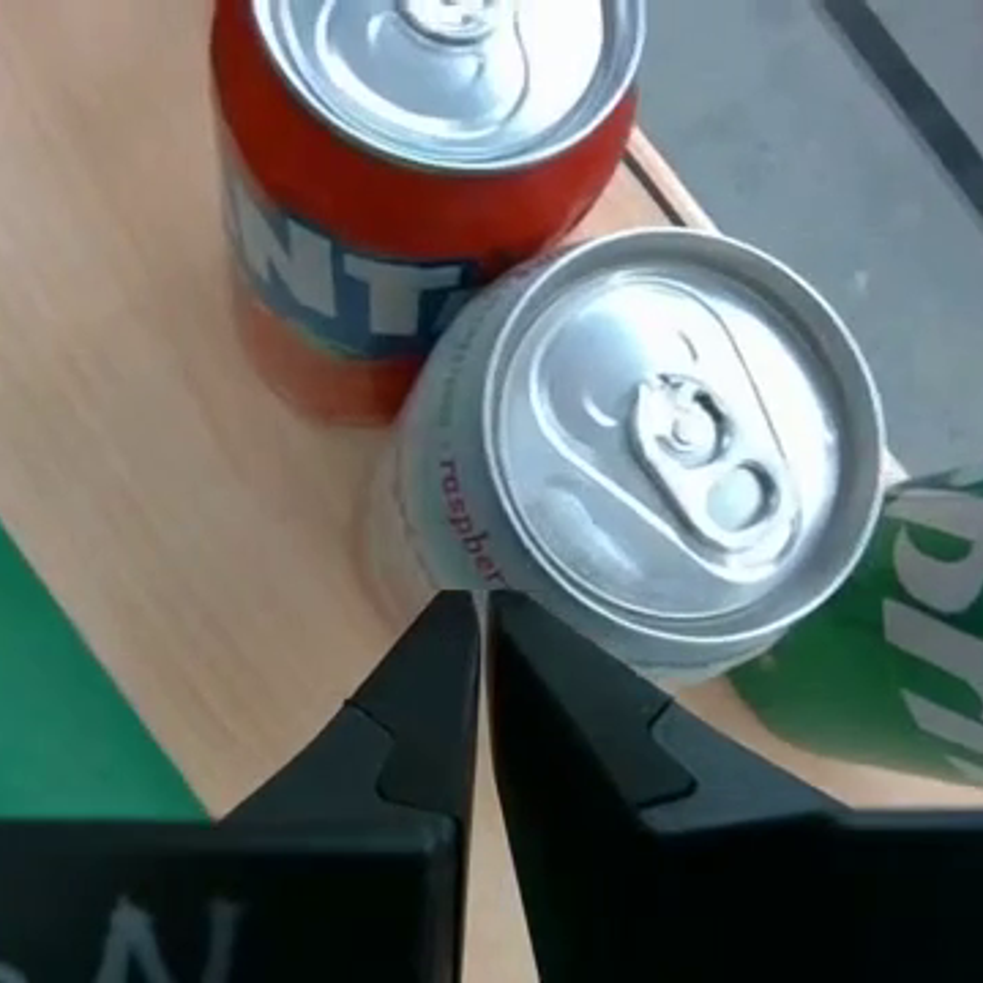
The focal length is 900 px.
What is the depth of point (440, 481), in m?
0.12
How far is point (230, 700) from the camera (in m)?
0.22
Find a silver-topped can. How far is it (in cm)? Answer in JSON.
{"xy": [427, 118], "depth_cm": 11.5}
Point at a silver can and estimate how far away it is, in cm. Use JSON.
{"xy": [626, 473], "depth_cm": 11.2}
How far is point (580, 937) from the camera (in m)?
0.07
